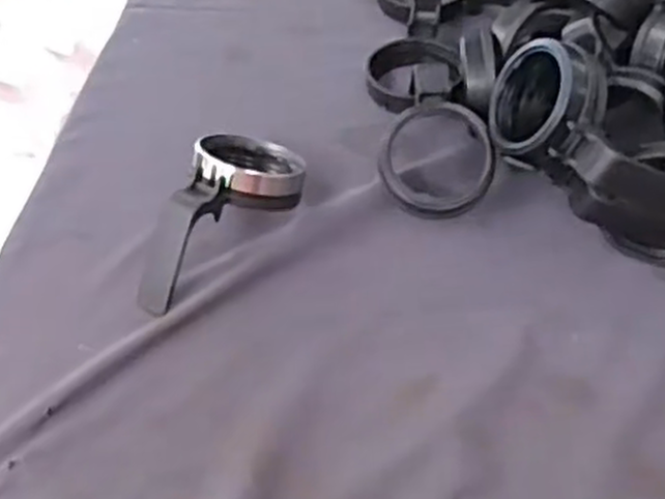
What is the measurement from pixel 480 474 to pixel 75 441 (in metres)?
0.20

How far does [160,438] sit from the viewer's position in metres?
0.42

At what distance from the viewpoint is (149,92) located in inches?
23.61

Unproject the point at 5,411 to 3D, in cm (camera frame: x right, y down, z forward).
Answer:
(-17.3, 8.6, 42.4)

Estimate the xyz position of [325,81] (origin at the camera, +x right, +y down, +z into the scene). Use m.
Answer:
(-0.006, -0.128, 0.621)

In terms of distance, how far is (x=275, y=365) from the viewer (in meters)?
0.44

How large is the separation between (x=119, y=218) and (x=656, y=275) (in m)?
0.32

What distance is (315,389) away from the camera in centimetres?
43.1

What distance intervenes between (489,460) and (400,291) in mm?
109

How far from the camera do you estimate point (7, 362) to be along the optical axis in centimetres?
44.5

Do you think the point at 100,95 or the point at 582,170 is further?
the point at 100,95

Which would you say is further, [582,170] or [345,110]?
[345,110]

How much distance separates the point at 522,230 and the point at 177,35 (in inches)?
12.80

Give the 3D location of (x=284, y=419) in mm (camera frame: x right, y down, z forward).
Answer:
(-25, 87, 420)

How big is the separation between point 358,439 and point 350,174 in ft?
0.67

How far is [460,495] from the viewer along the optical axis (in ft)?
1.28

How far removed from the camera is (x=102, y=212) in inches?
20.43

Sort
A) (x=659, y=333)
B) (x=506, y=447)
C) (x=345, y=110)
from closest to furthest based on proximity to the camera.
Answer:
(x=506, y=447) → (x=659, y=333) → (x=345, y=110)

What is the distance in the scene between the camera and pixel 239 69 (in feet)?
2.06

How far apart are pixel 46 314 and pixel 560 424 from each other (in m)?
0.29

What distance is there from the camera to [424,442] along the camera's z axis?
40.8cm

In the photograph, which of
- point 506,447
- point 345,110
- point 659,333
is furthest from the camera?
point 345,110
